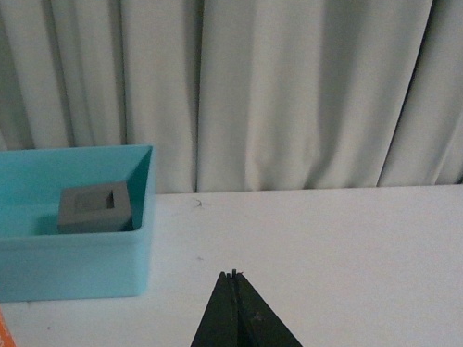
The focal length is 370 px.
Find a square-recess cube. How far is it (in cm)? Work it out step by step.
Location: (98, 207)
Edge pixels: (58, 214), (129, 205)
Span in pixels = sqrt((129 - 58)^2 + (214 - 205)^2) = 72 px
Real span: about 8.8 cm
Distance = focal length * real span / span in pixels = 370 * 8.8 / 72 = 45.2 cm
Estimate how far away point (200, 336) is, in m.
0.074
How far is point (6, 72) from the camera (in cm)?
54.7
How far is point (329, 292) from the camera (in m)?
0.453
